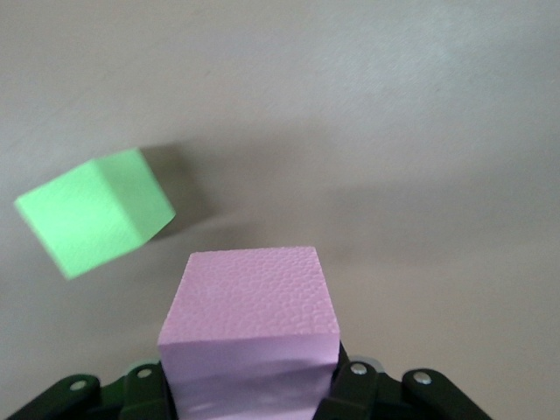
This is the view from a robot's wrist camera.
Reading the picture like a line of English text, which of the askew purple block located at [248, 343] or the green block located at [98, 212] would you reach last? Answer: The askew purple block
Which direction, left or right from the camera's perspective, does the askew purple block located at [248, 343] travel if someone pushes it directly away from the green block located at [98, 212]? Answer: Right
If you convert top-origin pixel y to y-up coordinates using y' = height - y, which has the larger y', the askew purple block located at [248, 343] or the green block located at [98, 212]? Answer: The green block
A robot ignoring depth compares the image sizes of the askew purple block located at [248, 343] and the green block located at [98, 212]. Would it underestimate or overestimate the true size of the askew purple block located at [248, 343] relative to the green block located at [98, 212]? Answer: Overestimate
